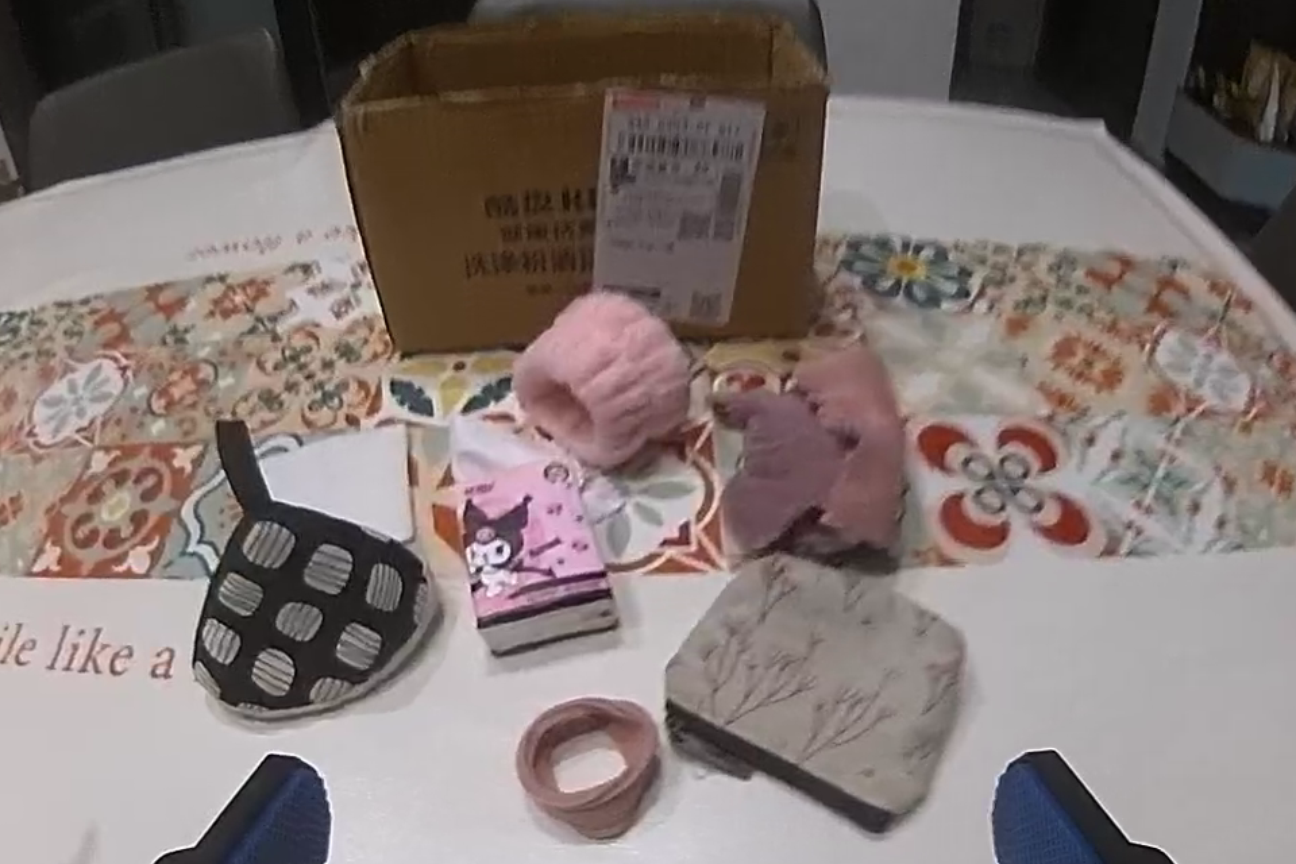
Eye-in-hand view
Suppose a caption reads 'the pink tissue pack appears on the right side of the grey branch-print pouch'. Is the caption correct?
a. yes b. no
b
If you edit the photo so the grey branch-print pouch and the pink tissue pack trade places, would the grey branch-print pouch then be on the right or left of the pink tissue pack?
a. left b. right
a
